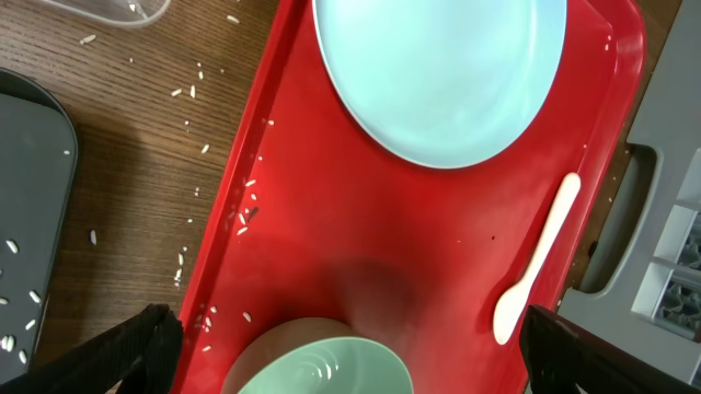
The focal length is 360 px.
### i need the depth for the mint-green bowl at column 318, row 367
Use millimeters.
~235 mm.

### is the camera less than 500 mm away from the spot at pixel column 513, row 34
Yes.

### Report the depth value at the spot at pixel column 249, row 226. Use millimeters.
~200 mm.

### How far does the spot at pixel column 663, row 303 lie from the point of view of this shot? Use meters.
~0.29 m.

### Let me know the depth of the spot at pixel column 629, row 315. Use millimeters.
~299 mm.

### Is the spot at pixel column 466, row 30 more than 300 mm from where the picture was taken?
No.

